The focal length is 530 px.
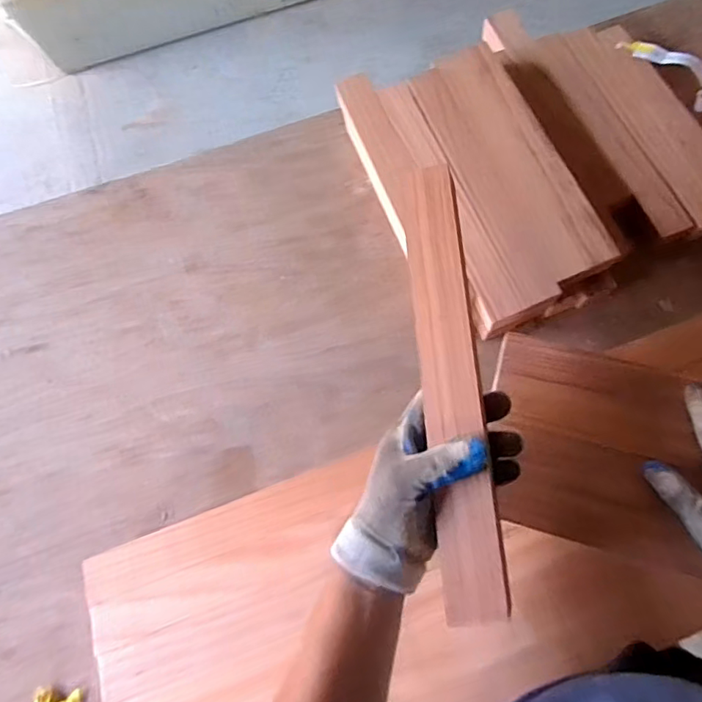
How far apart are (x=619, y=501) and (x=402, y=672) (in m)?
0.277

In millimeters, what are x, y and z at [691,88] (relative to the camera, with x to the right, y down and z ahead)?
(523, -403, 712)

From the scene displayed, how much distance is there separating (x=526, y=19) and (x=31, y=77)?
1.766 meters

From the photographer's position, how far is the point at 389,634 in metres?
0.433

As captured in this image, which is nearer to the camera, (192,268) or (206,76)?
(192,268)

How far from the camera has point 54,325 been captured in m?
0.779

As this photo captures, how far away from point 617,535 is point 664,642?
0.095m

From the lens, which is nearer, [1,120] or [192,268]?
[192,268]

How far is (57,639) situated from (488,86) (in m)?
0.865

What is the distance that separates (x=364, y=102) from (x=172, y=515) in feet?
1.944

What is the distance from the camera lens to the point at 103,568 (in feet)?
2.001

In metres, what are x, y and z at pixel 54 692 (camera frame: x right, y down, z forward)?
(-0.316, 0.360, 0.676)

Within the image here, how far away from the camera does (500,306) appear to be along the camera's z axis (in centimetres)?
62.7

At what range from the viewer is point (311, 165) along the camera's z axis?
30.90 inches

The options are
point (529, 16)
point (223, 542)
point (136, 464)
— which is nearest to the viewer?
point (223, 542)

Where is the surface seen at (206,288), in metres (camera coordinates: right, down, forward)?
(-0.200, -0.096, 0.765)

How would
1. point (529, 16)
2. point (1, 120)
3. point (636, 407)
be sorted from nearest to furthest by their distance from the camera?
point (636, 407), point (529, 16), point (1, 120)

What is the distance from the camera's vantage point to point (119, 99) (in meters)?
1.777

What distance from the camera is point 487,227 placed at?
0.644m

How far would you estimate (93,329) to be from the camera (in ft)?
2.532

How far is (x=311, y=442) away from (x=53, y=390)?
1.159ft

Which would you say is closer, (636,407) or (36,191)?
(636,407)

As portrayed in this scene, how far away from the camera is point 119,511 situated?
715mm
